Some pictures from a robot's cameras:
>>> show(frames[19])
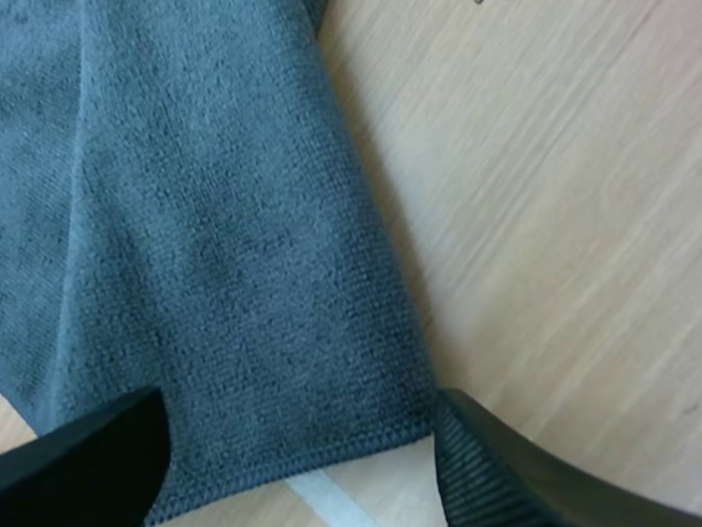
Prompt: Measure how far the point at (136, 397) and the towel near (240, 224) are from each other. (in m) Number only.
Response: 0.064

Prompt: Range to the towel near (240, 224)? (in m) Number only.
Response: 0.152

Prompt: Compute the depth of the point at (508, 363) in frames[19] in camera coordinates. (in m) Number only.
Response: 0.132

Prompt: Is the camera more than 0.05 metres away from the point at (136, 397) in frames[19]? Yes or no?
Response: yes

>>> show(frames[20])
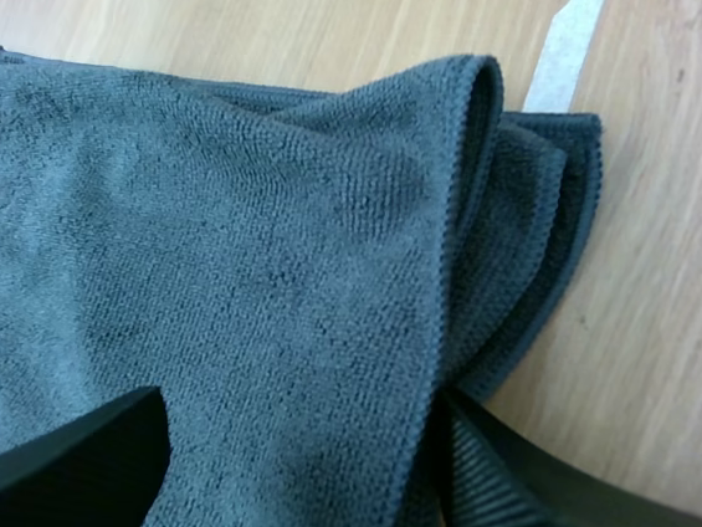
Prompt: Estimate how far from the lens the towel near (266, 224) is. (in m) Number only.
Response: 0.146

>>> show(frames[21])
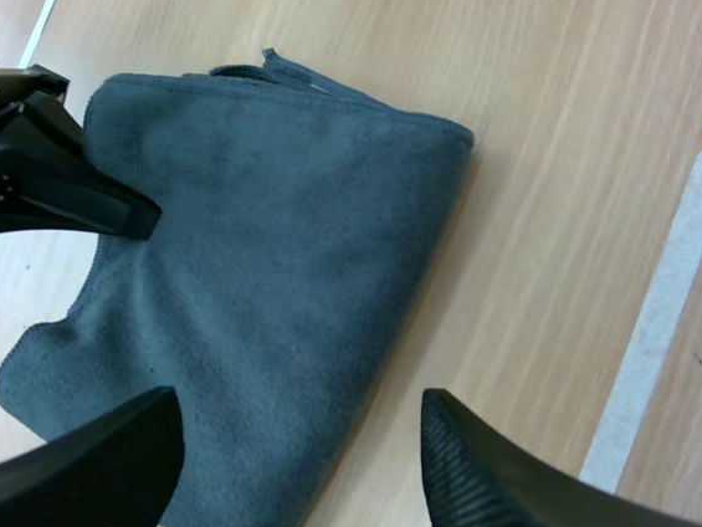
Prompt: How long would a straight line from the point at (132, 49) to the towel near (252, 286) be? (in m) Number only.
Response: 0.204

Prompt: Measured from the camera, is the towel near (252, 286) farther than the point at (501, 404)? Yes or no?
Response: yes

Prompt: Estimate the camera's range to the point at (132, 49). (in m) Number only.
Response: 0.321

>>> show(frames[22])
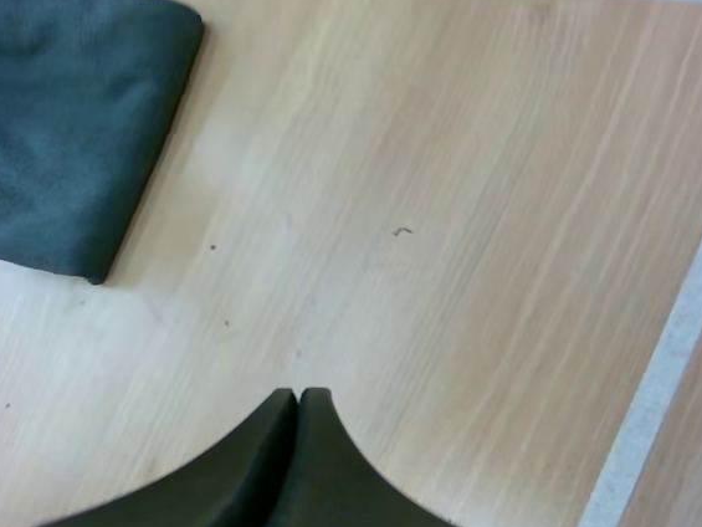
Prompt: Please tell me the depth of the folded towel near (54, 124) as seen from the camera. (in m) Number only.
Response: 0.348

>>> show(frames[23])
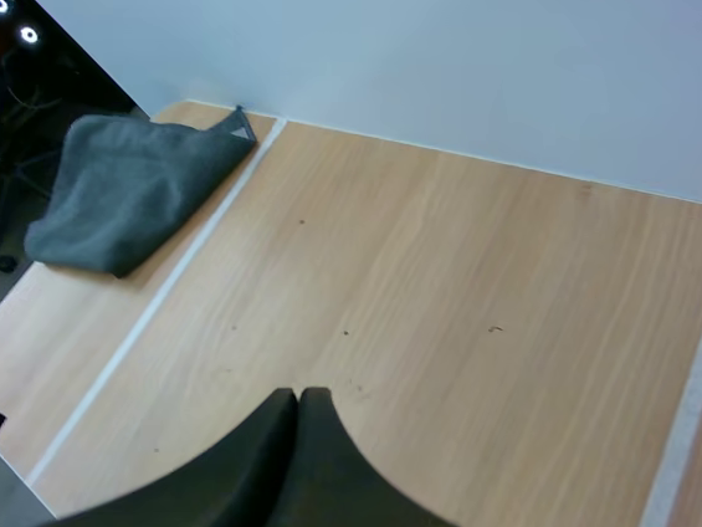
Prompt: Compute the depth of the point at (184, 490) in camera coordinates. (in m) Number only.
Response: 0.064

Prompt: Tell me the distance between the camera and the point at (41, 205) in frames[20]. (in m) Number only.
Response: 0.197

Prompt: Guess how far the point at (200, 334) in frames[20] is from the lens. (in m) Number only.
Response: 0.151

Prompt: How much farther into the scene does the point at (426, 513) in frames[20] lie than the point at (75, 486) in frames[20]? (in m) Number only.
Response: 0.029

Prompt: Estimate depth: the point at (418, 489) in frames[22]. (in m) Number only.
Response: 0.215

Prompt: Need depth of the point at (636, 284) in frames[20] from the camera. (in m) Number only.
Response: 0.109

